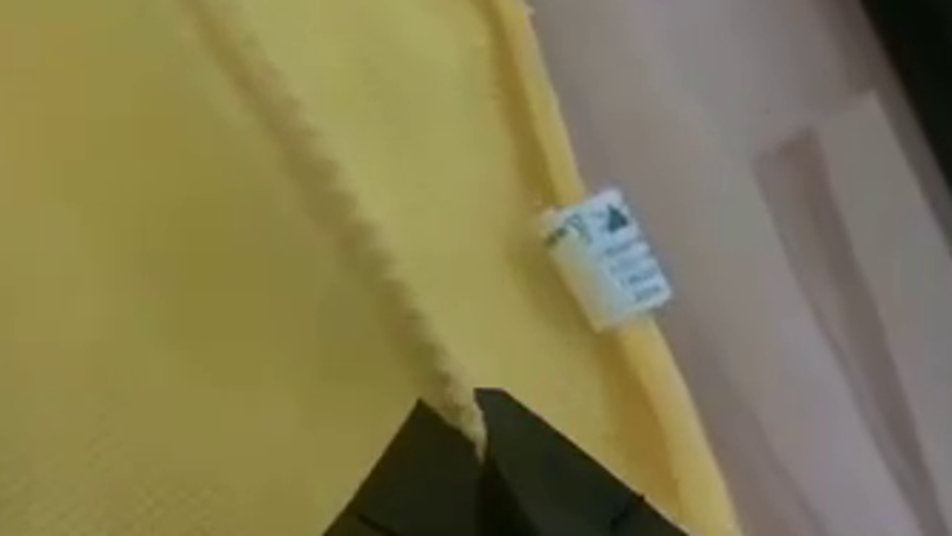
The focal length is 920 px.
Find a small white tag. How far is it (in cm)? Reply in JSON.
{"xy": [608, 260], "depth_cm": 15.2}
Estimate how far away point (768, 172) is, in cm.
17.9
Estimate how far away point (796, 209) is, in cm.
18.0
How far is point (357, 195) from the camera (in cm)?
14.4
